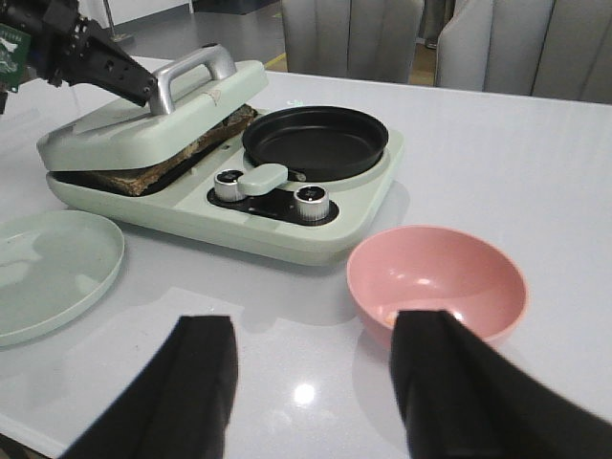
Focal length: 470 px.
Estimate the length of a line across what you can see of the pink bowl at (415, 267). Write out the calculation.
True size ≈ 13.0 cm
Edges: (349, 289), (523, 281)
Size in the image = sqrt((523 - 349)^2 + (289 - 281)^2) = 174 px
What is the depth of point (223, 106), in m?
0.514
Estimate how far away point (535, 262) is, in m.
0.459
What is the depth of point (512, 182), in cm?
58.4
